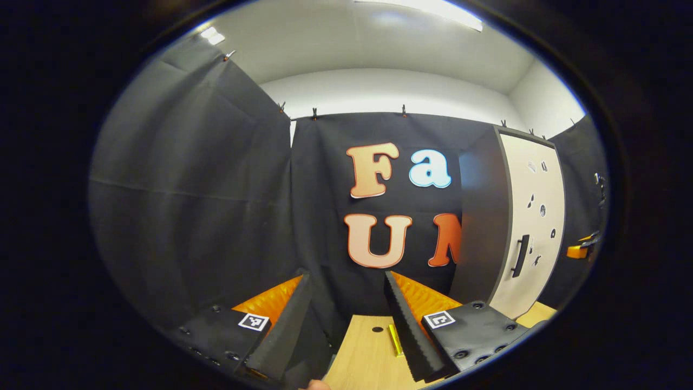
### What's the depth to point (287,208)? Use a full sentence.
The depth of point (287,208) is 86.0 centimetres.

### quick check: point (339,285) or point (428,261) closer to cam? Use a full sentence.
Looking at point (339,285) and point (428,261), the camera sits closer to point (428,261).

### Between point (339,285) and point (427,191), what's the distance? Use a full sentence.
Going straight from point (339,285) to point (427,191) covers 76.9 centimetres.

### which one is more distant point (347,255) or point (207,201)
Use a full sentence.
From the camera's viewpoint, the farther of point (347,255) and point (207,201) is point (347,255).

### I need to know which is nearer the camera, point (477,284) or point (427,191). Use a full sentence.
Between point (477,284) and point (427,191), the one that comes first in depth is point (477,284).

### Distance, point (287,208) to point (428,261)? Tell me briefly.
Straight-line distance, point (287,208) to point (428,261): 80.1 centimetres.

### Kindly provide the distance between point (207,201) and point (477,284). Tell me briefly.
Straight-line distance, point (207,201) to point (477,284): 96.1 centimetres.

